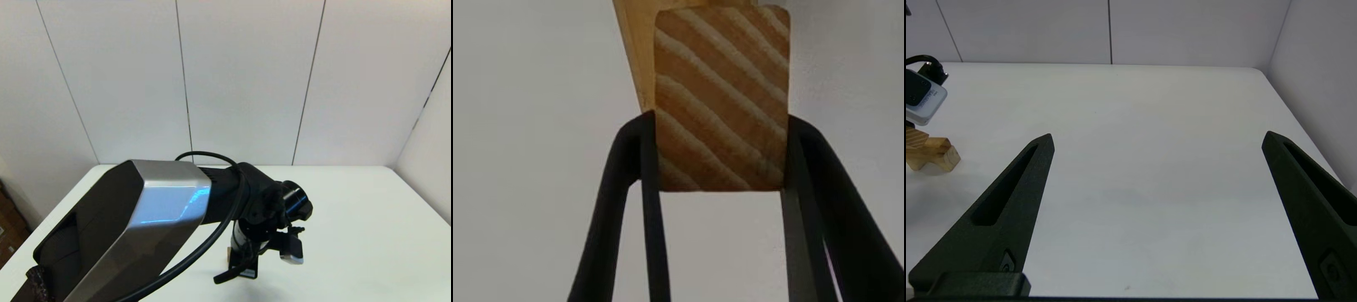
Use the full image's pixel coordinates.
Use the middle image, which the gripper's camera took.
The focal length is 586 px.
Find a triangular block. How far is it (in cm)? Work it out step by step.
Pixel: (720, 95)
Endpoints: (720, 6), (720, 191)
Size in the image = 191 - 6 = 185 px
True size ≈ 3.4 cm
Distance = focal length · true size / size in the image = 586 · 3.4 / 185 = 10.8 cm
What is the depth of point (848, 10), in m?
0.162
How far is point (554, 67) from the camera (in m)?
0.217
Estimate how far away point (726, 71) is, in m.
0.106
